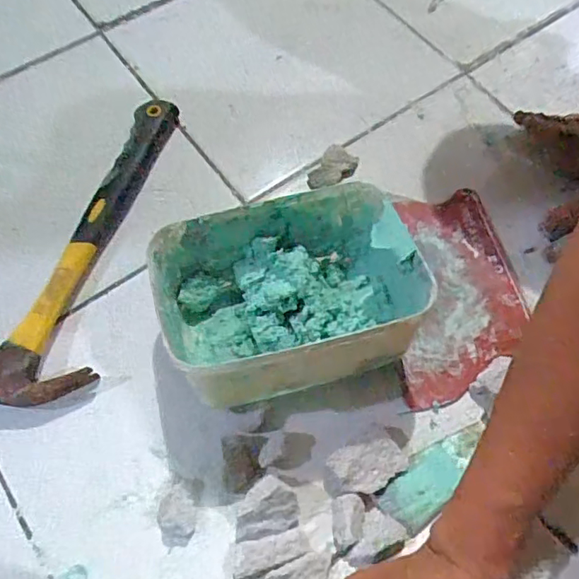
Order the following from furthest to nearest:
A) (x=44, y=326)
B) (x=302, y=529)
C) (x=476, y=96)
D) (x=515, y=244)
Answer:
(x=476, y=96)
(x=515, y=244)
(x=44, y=326)
(x=302, y=529)

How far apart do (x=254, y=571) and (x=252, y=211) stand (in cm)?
27.2

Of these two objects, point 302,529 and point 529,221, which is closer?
point 302,529

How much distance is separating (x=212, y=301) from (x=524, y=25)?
0.501 m

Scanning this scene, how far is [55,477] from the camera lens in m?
0.419

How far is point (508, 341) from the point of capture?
462mm

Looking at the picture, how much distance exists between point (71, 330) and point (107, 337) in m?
0.031

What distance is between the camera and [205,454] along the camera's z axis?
42.5 cm

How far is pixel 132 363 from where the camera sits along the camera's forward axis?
0.461 metres

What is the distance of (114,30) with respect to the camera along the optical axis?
0.610 metres

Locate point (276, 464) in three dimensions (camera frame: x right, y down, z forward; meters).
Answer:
(-0.010, 0.137, 0.423)

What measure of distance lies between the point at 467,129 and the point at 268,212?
25.5 cm

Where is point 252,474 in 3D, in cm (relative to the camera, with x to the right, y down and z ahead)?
(-2.9, 14.3, 41.7)

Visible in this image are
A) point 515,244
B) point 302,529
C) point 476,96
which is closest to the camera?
point 302,529

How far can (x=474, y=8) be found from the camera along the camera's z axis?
64.6 cm

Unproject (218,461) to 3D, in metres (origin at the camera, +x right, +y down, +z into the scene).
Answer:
(-0.056, 0.135, 0.423)

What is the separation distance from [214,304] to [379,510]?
0.698 feet

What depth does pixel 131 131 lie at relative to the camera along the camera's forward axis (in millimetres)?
541

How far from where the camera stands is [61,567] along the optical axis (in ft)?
1.293

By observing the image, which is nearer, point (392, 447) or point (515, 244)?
point (392, 447)

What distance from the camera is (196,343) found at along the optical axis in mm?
450

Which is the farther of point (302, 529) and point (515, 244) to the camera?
point (515, 244)

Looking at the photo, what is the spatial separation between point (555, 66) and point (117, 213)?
19.94 inches
